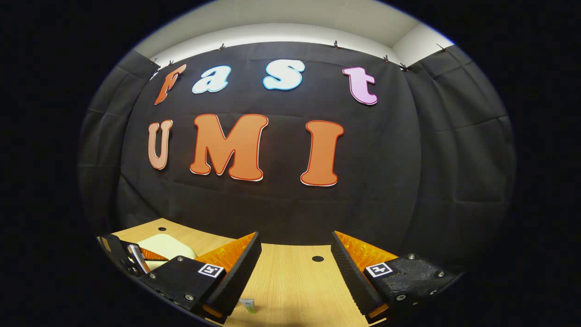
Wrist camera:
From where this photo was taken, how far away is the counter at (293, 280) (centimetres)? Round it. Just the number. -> 37
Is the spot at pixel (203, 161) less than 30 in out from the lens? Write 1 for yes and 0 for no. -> 1
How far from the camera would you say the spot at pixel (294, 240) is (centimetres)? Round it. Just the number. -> 59
